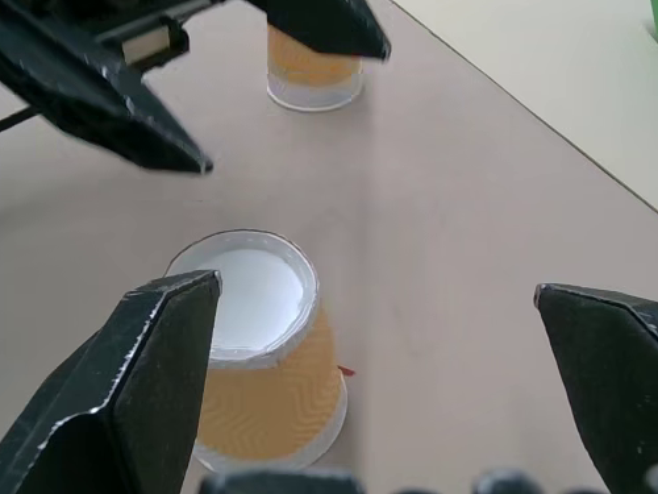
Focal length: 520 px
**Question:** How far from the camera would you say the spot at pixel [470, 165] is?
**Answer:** 0.332 m.

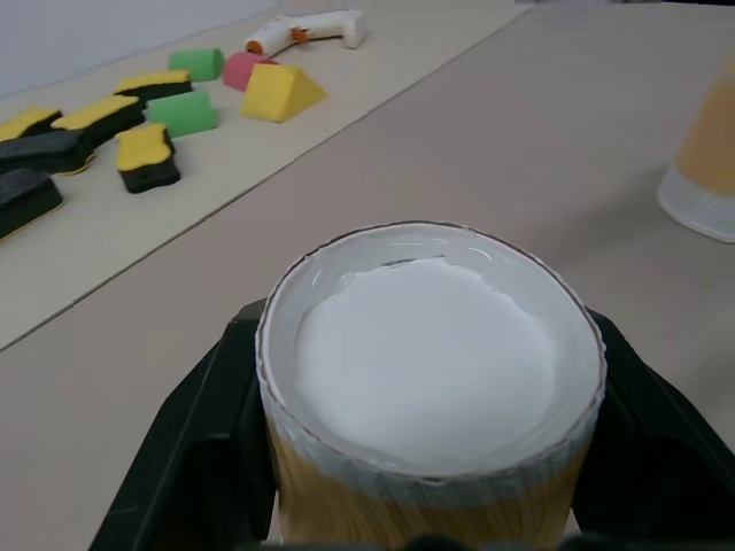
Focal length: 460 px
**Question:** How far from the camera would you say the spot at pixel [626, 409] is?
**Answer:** 0.062 m.

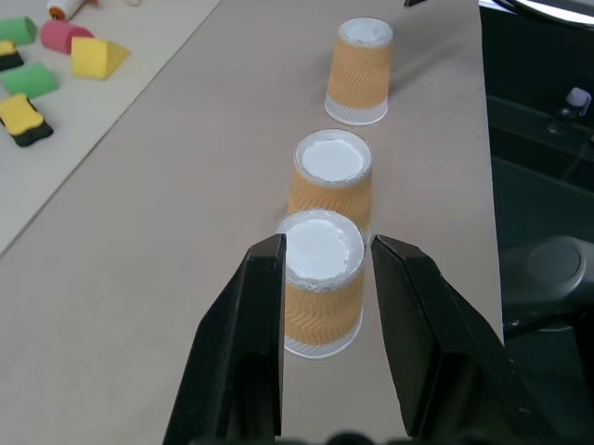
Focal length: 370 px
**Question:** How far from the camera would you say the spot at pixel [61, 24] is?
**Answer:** 0.468 m.

